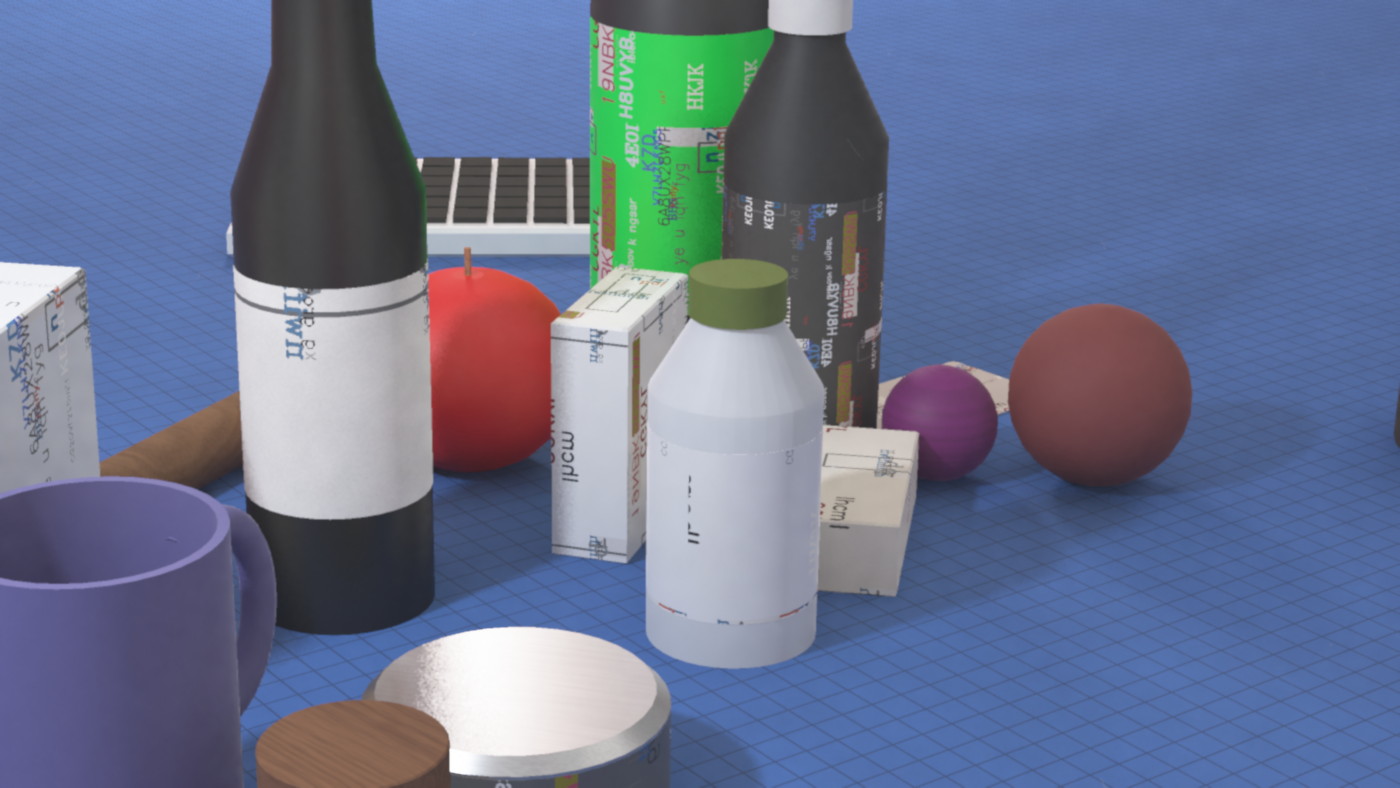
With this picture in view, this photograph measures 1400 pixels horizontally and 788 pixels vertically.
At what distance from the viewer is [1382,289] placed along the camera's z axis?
115.4 cm

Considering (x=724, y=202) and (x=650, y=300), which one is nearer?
(x=650, y=300)

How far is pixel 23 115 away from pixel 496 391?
63.8 cm

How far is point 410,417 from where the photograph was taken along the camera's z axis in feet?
2.573

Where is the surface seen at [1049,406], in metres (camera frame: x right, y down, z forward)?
(0.124, 0.004, 0.892)

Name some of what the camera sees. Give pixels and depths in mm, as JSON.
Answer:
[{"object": "ball", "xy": [1100, 395], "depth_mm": 884}, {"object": "bottle", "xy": [815, 198], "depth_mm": 889}]

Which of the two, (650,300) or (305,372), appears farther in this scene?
(650,300)

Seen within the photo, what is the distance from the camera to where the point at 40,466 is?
712 millimetres

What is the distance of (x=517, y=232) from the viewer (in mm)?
1175

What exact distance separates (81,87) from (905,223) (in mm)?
537

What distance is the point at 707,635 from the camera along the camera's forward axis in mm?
775

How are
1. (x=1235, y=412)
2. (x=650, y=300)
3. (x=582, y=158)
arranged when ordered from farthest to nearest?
(x=582, y=158)
(x=1235, y=412)
(x=650, y=300)

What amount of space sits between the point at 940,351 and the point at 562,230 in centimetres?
21.0

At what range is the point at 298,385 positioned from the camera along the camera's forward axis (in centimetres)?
76.6

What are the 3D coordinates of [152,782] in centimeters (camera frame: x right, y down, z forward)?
(-13.6, 9.6, 62.0)

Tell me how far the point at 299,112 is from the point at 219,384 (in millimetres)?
284

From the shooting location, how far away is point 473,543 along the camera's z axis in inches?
34.04

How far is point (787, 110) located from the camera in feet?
2.910
